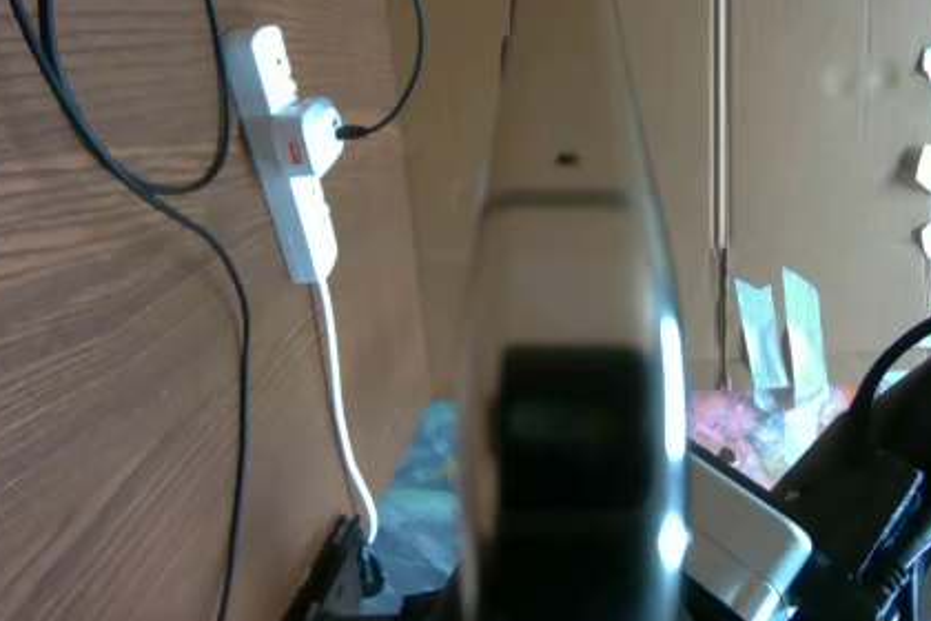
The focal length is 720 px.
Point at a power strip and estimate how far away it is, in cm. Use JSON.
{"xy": [289, 123], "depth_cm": 52.0}
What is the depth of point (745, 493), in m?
0.184
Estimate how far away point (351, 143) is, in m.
0.773
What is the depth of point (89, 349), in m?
0.359
